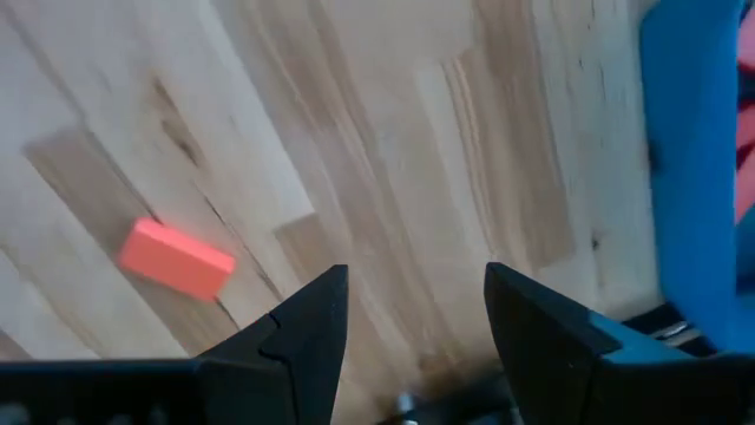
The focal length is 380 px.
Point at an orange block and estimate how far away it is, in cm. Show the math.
Pixel: (178, 259)
Edge pixels: (127, 238), (228, 280)
Size in the image = sqrt((228 - 127)**2 + (280 - 238)**2) = 109 px
Physical size ~ 6.2 cm
Distance from the camera = focal length * physical size / size in the image = 380 * 6.2 / 109 = 21.6 cm
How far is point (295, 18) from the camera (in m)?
0.206
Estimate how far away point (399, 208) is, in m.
0.260
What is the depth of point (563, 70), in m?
0.239
